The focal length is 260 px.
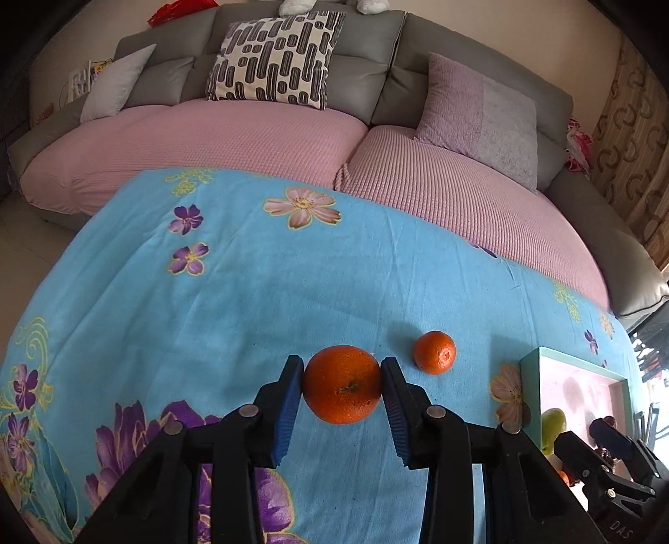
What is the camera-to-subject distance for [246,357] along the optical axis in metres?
0.17

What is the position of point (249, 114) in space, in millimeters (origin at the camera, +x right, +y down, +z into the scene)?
(-209, -423, 467)

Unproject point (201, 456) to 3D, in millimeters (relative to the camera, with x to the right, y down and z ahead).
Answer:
(-43, 50, 60)

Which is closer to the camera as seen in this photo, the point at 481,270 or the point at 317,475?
the point at 317,475

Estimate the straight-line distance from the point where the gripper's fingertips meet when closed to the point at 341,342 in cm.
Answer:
6.7

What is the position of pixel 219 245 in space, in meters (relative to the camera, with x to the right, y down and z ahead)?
(-0.116, -0.048, 0.226)

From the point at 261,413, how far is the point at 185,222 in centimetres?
24.3

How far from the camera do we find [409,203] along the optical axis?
369 millimetres

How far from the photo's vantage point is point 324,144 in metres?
0.44

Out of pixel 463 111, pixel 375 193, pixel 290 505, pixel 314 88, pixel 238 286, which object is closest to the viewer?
pixel 290 505

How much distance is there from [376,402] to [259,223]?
8.38 inches

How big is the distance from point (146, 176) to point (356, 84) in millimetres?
691

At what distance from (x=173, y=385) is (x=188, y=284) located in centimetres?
8.9

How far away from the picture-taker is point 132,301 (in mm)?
171

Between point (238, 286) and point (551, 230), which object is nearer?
point (238, 286)

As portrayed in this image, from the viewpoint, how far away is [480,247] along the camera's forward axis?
322 millimetres

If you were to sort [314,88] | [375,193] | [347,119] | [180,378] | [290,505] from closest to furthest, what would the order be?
[290,505] < [180,378] < [375,193] < [314,88] < [347,119]

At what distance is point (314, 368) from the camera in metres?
0.11

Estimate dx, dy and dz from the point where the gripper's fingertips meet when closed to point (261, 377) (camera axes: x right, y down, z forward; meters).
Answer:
(-0.055, 0.023, 0.038)

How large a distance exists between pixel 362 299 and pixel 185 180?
277 millimetres

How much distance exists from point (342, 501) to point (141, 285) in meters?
0.24

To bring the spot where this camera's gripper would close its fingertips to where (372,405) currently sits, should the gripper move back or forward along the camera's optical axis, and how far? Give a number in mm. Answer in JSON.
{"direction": "back", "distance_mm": 23}

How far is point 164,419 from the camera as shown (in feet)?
0.42

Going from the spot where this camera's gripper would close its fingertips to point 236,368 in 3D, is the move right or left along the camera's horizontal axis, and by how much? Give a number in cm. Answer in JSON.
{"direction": "left", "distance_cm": 7.3}

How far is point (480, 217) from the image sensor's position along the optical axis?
0.37m

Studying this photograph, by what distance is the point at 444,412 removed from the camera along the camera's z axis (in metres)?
0.07

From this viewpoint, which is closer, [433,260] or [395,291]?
[395,291]
